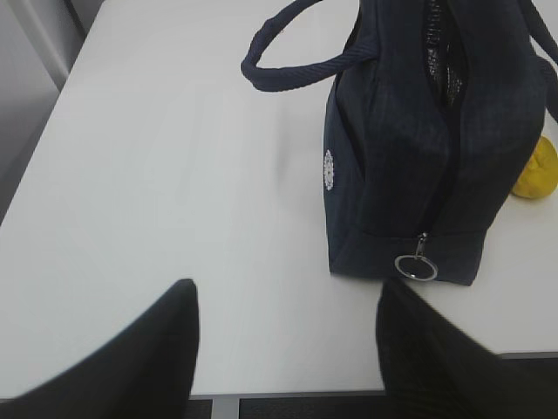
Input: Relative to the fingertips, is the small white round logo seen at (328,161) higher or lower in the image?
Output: Higher
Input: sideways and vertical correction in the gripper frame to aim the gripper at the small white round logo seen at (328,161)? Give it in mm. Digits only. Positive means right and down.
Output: [36, 27]
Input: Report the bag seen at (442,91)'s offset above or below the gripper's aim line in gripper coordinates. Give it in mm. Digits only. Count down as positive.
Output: -40
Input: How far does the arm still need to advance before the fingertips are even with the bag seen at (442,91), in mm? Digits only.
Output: 148
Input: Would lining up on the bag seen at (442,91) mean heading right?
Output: Yes
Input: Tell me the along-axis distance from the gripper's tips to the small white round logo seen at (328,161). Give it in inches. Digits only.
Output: 9.4
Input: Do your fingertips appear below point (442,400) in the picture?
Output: No
